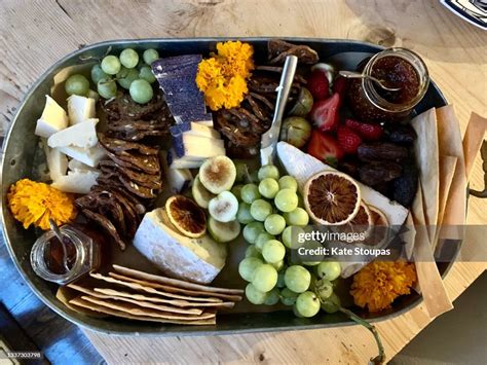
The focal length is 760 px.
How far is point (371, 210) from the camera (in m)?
0.725
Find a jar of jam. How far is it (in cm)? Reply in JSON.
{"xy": [391, 76], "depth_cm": 71.9}
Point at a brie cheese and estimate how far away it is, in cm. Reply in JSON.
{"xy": [178, 250], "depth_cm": 71.2}
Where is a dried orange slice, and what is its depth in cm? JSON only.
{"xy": [332, 197], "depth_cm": 70.9}
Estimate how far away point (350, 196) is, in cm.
71.1
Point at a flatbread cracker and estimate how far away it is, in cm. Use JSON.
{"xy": [133, 317], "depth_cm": 69.4}
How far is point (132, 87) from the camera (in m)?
0.728
